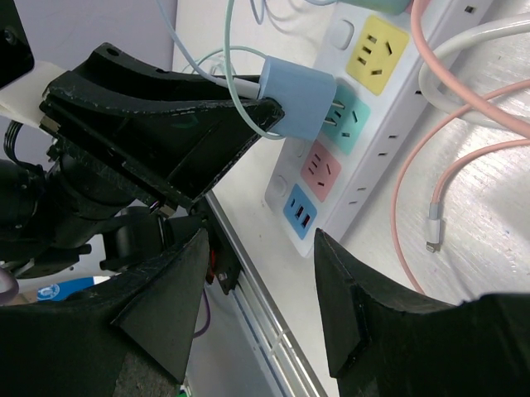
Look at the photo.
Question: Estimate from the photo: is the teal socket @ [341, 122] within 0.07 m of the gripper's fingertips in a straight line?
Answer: no

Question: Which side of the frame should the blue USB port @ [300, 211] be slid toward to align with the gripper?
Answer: left

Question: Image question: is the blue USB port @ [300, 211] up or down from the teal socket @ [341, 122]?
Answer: down

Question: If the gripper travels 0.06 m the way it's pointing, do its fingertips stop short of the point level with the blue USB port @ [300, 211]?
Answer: yes

